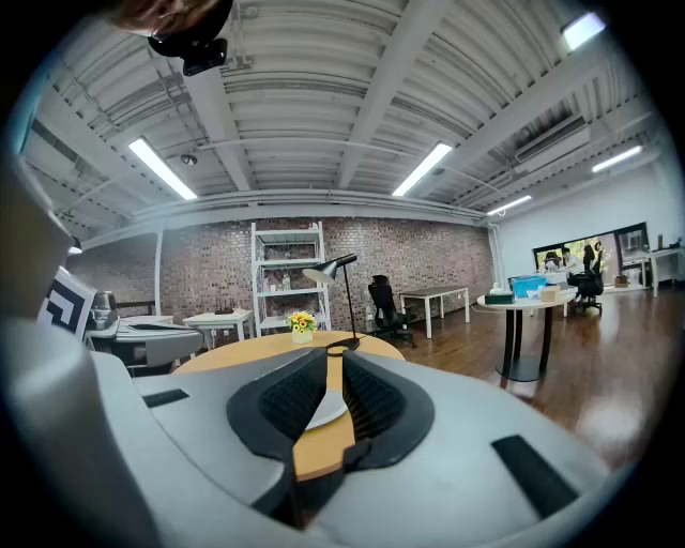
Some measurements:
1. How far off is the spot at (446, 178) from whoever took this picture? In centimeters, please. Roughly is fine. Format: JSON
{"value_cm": 240}
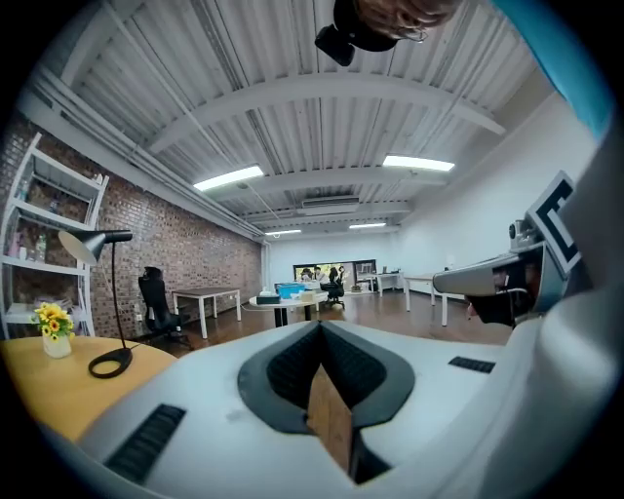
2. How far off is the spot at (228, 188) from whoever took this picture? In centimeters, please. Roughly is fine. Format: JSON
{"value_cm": 288}
